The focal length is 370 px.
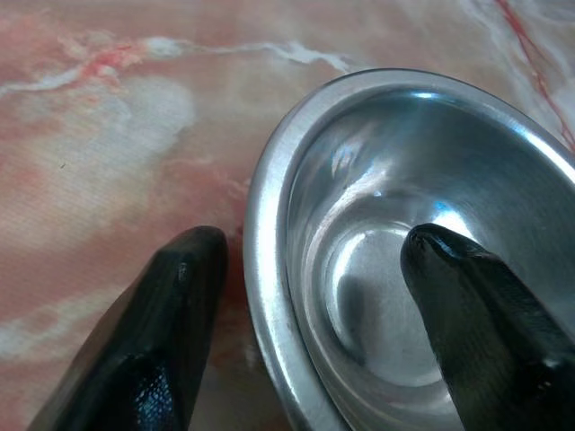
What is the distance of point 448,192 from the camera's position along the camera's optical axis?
0.465ft

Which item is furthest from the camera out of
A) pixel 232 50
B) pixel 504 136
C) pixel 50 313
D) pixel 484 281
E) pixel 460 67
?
pixel 460 67

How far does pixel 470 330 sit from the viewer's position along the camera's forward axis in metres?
0.070

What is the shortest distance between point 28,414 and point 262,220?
6.9 centimetres

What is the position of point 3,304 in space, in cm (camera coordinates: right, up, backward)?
(-7.1, -2.2, -9.0)

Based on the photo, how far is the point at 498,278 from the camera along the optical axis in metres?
0.069

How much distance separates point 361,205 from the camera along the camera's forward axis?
0.137m

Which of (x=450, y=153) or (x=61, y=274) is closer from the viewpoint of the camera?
(x=61, y=274)

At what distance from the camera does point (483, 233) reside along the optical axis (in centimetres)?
14.1

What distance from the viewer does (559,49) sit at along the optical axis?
26.6 centimetres

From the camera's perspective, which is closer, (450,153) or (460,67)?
(450,153)

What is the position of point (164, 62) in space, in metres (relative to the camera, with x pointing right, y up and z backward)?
(-0.049, 0.059, -0.141)

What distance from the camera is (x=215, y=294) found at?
0.313ft

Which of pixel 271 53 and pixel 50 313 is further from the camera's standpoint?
pixel 271 53

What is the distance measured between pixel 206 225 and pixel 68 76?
74 millimetres

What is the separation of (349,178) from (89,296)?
8.8cm

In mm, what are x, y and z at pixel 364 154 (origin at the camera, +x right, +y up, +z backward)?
(25, 21, -124)

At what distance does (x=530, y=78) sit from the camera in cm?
23.2

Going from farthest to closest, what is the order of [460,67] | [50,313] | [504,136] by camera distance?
[460,67]
[504,136]
[50,313]

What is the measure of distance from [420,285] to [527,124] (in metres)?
0.068

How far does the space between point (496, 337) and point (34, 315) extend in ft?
0.338

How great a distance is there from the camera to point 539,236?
0.128 meters

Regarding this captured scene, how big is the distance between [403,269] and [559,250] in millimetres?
57
